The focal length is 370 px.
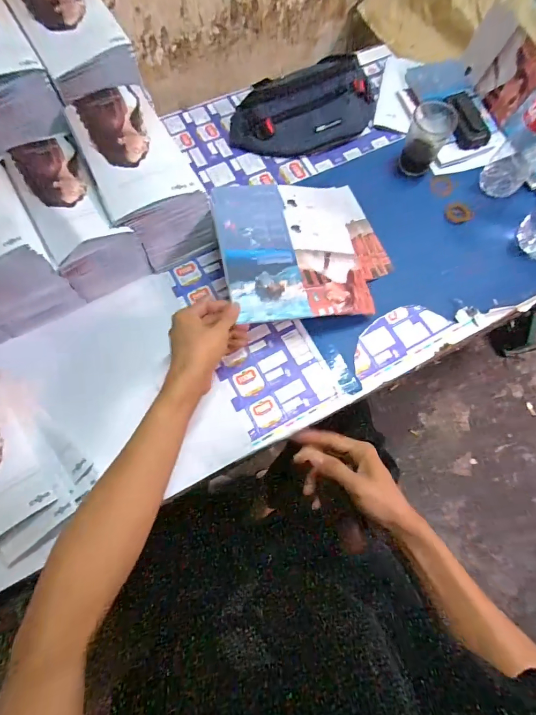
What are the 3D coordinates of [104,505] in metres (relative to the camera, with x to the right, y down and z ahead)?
(-0.148, 0.134, 0.334)

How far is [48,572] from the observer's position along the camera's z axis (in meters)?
0.307

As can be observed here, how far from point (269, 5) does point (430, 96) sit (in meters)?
0.335

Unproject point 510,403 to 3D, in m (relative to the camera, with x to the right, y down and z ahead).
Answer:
(0.886, 0.169, 1.349)

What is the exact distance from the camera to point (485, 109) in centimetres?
65.1

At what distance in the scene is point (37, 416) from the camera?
0.447 metres

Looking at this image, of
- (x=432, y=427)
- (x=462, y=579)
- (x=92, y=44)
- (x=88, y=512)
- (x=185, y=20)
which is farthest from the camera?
(x=432, y=427)

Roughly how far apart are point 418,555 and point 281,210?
464 millimetres

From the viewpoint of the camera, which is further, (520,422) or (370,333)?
(520,422)

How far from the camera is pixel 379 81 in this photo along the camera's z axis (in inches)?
27.51

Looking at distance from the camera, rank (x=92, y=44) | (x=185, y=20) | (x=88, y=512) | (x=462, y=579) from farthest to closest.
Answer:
(x=185, y=20), (x=92, y=44), (x=462, y=579), (x=88, y=512)

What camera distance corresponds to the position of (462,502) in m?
1.252

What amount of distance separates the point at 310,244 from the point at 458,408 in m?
1.083

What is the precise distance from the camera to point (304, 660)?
36.3cm

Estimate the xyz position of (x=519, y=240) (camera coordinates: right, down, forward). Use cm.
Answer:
(40.4, -18.8, 59.4)

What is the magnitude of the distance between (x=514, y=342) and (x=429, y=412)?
16.26 inches

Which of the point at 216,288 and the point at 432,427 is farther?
the point at 432,427

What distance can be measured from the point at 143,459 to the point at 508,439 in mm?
1400

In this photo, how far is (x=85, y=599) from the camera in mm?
301

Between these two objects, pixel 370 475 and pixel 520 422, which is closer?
pixel 370 475

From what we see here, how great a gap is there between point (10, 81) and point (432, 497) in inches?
57.77

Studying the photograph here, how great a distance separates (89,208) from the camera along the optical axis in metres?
0.449

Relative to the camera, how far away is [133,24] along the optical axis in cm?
58.7
